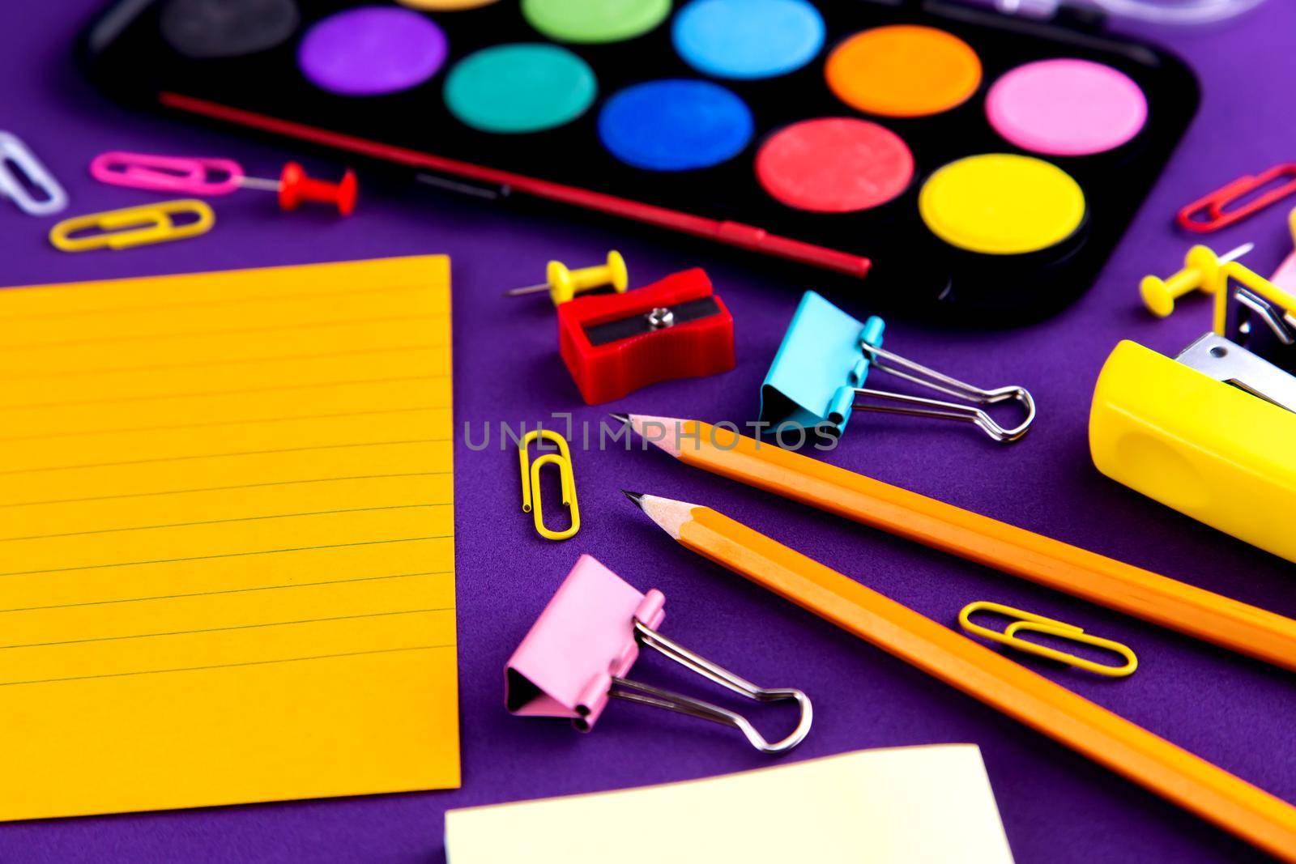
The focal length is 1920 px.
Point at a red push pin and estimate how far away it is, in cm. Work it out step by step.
Location: (308, 188)
Edges: (240, 180), (355, 194)
Size in pixels = √((355 - 240)² + (194 - 180)²) = 116 px
Real size ≈ 2.2 cm
Distance from the camera = focal length · real size / size in pixels = 1920 · 2.2 / 116 = 36.4 cm
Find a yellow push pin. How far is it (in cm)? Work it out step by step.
Location: (578, 278)
Edges: (505, 293), (625, 271)
Size in pixels = √((625 - 505)² + (293 - 271)²) = 122 px
Real size ≈ 2.2 cm
Distance from the camera = focal length · real size / size in pixels = 1920 · 2.2 / 122 = 34.6 cm
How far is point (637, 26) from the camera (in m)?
0.374
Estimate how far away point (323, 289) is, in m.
0.350
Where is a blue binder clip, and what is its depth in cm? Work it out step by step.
Location: (844, 369)
Edges: (774, 359), (1033, 416)
Size in pixels = √((1033 - 774)² + (416 - 359)²) = 265 px
Real size ≈ 4.5 cm
Distance from the camera = focal length · real size / size in pixels = 1920 · 4.5 / 265 = 32.6 cm
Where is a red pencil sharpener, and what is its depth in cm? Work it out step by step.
Location: (645, 336)
Edges: (563, 354), (732, 317)
Size in pixels = √((732 - 563)² + (354 - 317)²) = 173 px
Real size ≈ 3.0 cm
Distance from the camera = focal length · real size / size in pixels = 1920 · 3.0 / 173 = 33.3 cm
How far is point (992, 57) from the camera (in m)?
0.364
